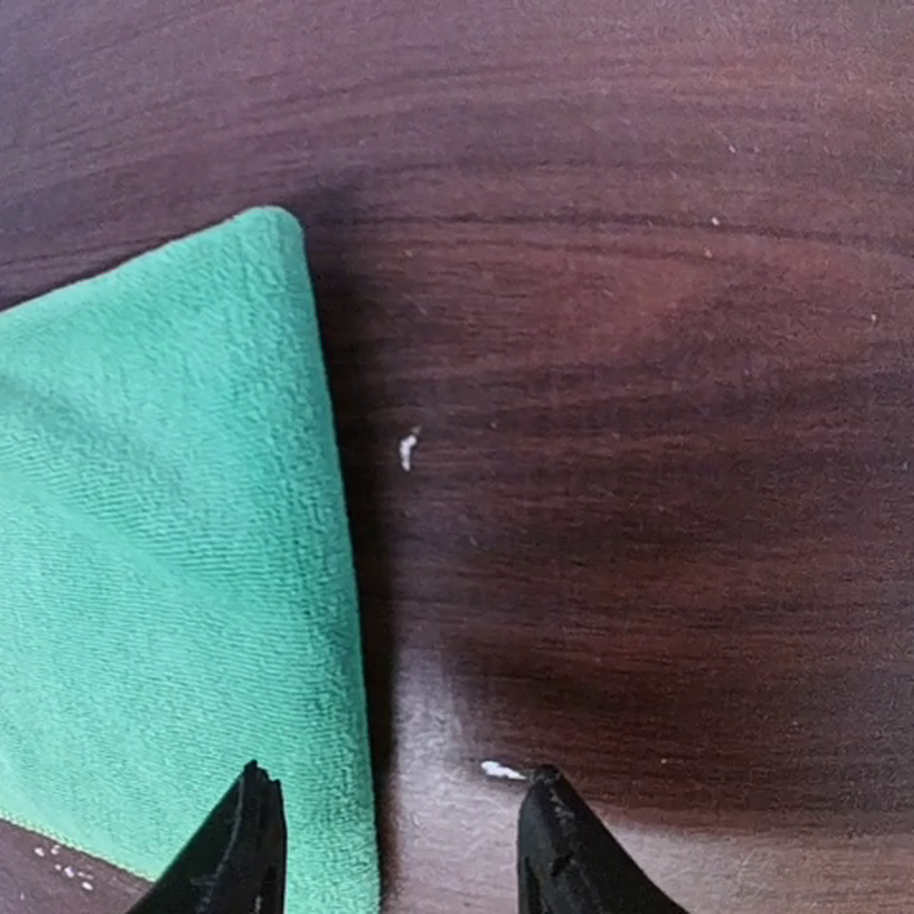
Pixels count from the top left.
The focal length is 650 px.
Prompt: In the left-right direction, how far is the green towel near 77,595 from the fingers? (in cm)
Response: 7.6 cm to the left.

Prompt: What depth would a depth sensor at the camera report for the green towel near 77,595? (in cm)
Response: 14.0 cm.

